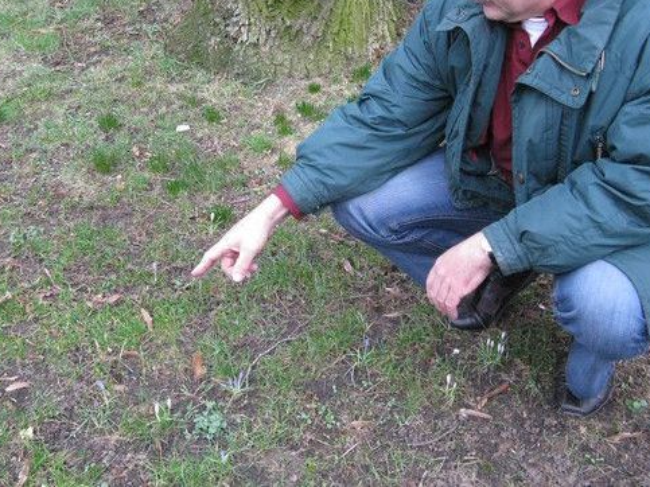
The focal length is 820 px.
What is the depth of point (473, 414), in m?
2.857
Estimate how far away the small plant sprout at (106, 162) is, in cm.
422.7
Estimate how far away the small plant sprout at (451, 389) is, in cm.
292.6
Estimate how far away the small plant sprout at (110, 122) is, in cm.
453.1
